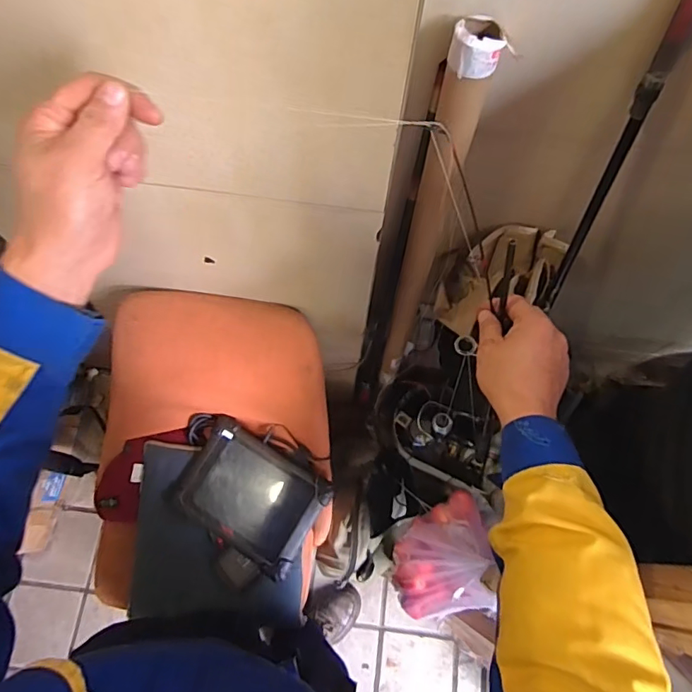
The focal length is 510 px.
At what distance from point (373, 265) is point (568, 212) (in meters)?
0.331

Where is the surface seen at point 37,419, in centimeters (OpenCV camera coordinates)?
(-22.5, 5.3, 36.9)

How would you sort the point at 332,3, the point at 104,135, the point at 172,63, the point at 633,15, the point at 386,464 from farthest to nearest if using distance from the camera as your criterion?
the point at 386,464 → the point at 633,15 → the point at 172,63 → the point at 332,3 → the point at 104,135

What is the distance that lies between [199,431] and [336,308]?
467 millimetres

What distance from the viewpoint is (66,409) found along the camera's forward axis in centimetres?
154.2

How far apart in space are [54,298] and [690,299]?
3.744 feet

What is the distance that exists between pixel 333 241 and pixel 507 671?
1.754ft

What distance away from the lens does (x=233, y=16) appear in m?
0.394

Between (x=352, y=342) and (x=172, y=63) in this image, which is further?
(x=352, y=342)

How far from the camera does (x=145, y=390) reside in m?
1.054

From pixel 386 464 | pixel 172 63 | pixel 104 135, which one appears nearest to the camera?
pixel 104 135

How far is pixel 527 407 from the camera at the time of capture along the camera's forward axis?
45.9 cm

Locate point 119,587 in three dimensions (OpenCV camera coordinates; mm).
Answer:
(-488, 520, 1089)

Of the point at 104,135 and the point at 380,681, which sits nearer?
the point at 104,135

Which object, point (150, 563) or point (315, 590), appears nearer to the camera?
point (150, 563)

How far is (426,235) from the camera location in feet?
2.589

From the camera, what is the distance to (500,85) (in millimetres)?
593

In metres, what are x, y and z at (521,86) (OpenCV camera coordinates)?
(0.206, -0.305, 0.593)

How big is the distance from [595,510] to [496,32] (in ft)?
1.496

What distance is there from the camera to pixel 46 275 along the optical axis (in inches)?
12.95

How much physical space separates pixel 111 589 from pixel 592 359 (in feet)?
4.338

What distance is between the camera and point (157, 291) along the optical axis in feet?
2.990

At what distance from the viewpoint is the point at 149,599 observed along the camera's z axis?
104.0 cm
